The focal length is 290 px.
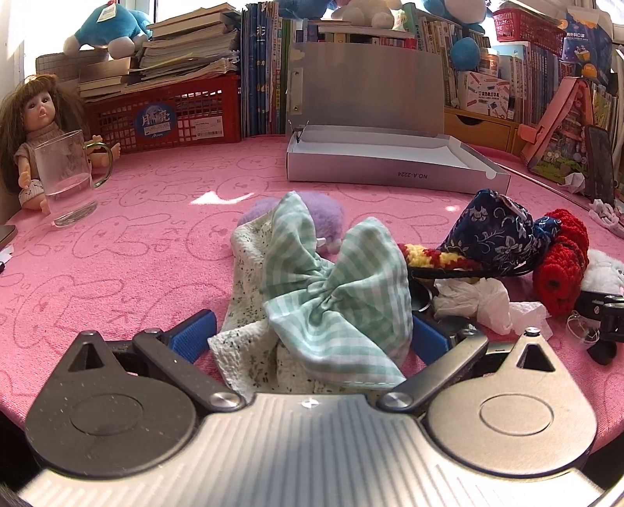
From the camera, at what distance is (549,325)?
0.473 ft

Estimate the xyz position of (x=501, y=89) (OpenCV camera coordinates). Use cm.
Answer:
(43.2, -35.5, 49.0)

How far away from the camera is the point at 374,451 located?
4.4 cm

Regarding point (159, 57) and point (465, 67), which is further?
point (465, 67)

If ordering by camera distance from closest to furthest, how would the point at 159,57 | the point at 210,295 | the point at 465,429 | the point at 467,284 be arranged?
1. the point at 465,429
2. the point at 467,284
3. the point at 210,295
4. the point at 159,57

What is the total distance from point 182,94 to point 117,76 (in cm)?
16.5

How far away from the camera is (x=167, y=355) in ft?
0.250

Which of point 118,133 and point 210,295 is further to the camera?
point 118,133

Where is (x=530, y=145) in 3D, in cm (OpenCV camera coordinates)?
(48.5, -22.2, 48.4)

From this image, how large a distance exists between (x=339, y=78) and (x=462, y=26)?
0.359 metres

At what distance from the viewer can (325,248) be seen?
0.203 m

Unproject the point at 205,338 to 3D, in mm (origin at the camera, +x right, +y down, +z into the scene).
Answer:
(-48, 42, 120)

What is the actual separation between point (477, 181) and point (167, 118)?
1.885 feet

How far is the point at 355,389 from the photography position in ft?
0.301

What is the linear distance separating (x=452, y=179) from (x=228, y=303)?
11.62 inches

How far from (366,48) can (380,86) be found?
0.288 feet

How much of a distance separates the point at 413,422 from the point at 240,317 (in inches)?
4.55

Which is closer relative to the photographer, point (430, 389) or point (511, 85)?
point (430, 389)

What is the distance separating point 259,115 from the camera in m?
0.544

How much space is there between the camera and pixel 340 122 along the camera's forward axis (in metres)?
0.522

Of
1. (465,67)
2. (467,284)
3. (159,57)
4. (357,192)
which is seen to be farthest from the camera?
(465,67)

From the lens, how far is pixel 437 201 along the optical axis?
0.305m

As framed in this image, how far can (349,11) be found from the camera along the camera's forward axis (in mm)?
481
